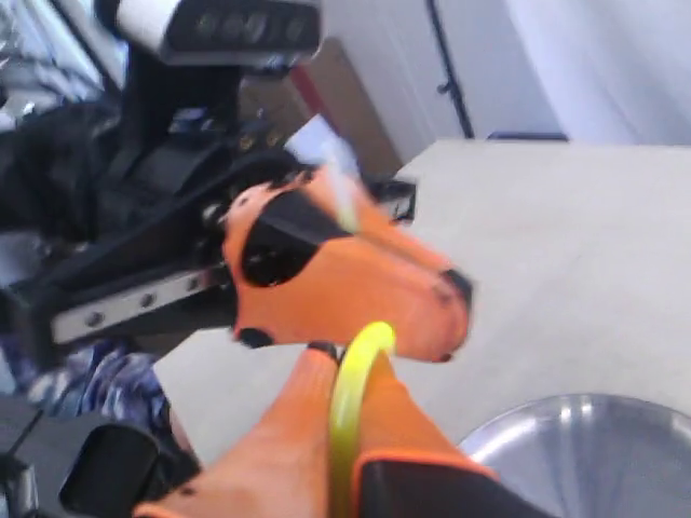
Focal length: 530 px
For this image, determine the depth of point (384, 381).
About 3.7 inches.
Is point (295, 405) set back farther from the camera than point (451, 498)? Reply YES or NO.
YES.
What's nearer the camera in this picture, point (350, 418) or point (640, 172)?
Point (350, 418).
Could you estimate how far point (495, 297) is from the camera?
About 25.2 inches.
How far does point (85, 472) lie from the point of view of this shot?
About 17.0 inches.
